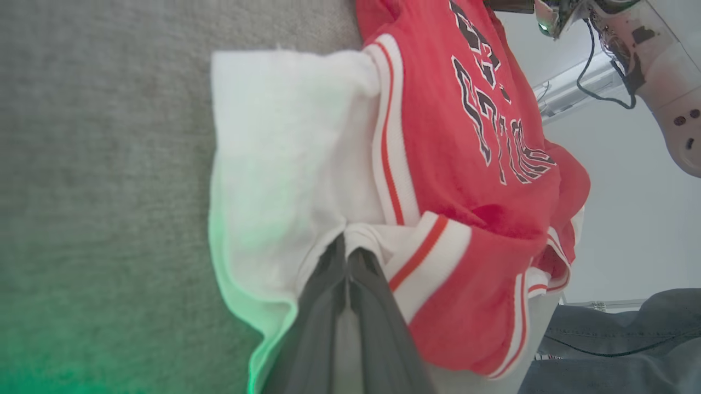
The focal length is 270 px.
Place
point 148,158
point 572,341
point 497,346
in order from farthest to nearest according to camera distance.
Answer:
1. point 572,341
2. point 497,346
3. point 148,158

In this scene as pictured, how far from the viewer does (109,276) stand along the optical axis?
5.3cm

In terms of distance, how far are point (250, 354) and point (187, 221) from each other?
0.04 metres

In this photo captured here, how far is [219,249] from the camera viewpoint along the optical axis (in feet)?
0.21

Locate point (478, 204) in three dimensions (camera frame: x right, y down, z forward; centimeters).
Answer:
(6.4, 0.7, 13.2)

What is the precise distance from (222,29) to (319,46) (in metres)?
0.04

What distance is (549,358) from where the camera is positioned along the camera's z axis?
1.770 feet

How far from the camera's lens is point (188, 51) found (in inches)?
2.76

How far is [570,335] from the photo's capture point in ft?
2.01

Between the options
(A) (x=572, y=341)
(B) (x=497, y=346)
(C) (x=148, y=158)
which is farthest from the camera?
(A) (x=572, y=341)

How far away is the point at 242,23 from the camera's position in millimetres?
82

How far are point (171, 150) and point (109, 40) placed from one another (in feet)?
0.09

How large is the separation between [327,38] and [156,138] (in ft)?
0.25

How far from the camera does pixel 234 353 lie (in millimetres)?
68

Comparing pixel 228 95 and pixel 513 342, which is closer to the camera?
pixel 228 95

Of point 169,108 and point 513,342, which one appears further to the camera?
point 513,342

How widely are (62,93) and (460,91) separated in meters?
0.15

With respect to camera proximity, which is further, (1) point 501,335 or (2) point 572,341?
(2) point 572,341

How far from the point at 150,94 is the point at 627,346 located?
0.88 meters

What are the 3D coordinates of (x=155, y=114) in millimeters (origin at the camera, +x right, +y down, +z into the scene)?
(-46, -18, 63)

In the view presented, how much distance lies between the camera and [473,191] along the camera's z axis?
0.430 feet

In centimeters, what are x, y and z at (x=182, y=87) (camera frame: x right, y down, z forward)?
(-4.2, -2.6, 6.8)

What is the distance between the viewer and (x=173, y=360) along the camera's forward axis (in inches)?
2.31
